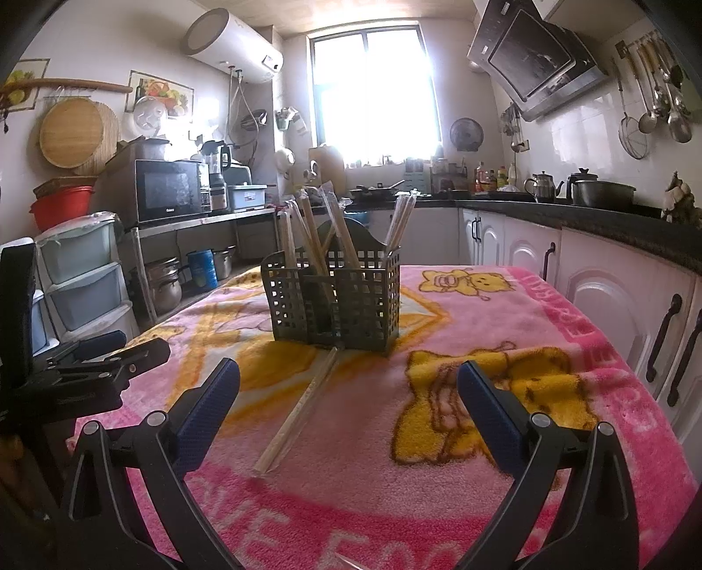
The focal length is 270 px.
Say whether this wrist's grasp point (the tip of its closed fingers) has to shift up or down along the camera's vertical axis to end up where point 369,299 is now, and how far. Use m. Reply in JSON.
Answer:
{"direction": "up", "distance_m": 0.024}

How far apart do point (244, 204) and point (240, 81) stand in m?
1.059

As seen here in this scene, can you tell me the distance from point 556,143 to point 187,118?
227.7 cm

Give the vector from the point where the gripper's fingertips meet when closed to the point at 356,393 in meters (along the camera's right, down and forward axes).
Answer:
(0.007, 0.069, 0.129)

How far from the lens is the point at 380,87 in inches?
78.04

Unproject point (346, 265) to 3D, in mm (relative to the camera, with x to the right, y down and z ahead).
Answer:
(-2, -29, 336)

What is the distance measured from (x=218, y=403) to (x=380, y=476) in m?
0.139

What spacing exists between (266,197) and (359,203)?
710mm

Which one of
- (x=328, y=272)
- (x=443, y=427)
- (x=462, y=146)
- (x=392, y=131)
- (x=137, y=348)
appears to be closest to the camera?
(x=137, y=348)

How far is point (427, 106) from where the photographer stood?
1.940 meters

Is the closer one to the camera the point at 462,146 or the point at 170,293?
the point at 170,293

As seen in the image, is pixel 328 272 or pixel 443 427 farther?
pixel 328 272

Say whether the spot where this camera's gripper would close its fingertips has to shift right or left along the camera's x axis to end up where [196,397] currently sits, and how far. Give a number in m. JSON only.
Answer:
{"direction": "left", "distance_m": 0.054}

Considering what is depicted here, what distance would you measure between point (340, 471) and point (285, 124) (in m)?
2.472

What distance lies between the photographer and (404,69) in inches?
73.55

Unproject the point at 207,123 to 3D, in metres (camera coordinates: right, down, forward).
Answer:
(-1.018, -1.186, 1.474)

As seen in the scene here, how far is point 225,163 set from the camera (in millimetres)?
1298

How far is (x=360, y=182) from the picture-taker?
2217 millimetres

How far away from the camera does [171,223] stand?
0.921 meters

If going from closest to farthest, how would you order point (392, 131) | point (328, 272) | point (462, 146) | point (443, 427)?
1. point (443, 427)
2. point (328, 272)
3. point (462, 146)
4. point (392, 131)

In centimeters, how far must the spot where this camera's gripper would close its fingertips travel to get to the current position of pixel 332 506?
11.1

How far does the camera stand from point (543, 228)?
0.543 metres

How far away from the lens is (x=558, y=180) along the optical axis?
3.556 ft

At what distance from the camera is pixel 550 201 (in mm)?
866

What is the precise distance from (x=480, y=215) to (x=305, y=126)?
1801 mm

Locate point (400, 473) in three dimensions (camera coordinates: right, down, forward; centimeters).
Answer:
(3.8, 13.5, 16.0)

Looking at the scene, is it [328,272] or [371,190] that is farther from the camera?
[371,190]
